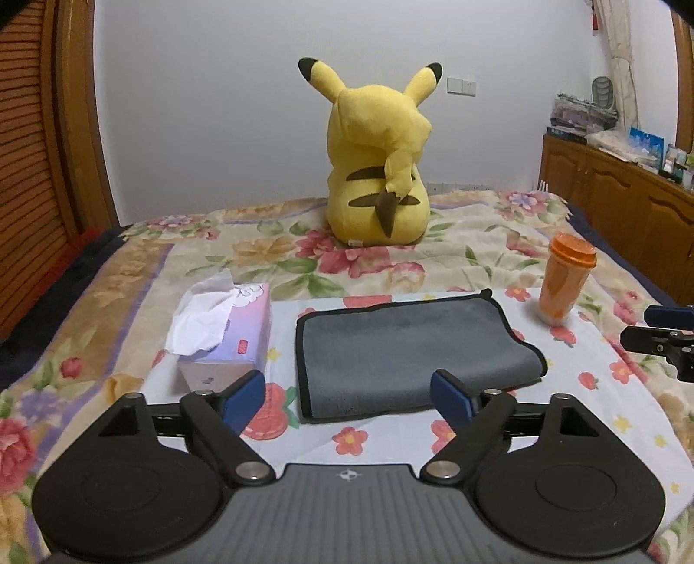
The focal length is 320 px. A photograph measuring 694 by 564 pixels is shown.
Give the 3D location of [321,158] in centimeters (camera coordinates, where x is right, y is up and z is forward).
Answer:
(-15.2, 72.4, 152.7)

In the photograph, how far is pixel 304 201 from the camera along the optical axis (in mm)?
906

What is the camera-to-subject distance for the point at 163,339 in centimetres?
43.3

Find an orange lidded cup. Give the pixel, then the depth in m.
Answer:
(564, 278), 0.397 m

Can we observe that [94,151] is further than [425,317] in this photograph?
Yes

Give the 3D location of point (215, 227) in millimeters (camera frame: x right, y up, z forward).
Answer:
(-363, 195, 795)

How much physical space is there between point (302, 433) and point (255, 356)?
0.09 m

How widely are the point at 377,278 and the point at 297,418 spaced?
1.099 ft

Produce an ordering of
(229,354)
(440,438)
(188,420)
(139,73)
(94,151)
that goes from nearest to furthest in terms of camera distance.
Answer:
(188,420) < (440,438) < (229,354) < (139,73) < (94,151)

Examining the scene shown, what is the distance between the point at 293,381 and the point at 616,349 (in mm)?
508

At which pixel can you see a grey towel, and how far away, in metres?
(408, 351), 0.389 metres

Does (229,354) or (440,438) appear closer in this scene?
(440,438)

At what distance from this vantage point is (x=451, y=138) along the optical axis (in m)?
1.53

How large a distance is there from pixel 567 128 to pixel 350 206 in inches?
62.98

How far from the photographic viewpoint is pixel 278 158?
149.9cm

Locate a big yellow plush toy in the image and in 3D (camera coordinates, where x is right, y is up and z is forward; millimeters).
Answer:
(377,165), at (54, 279, 624)

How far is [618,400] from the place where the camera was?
12.00 inches

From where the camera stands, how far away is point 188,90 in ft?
3.94

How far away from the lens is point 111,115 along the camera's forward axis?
45.48 inches

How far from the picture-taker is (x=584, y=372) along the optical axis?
357 mm

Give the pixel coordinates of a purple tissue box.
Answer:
(230, 332)
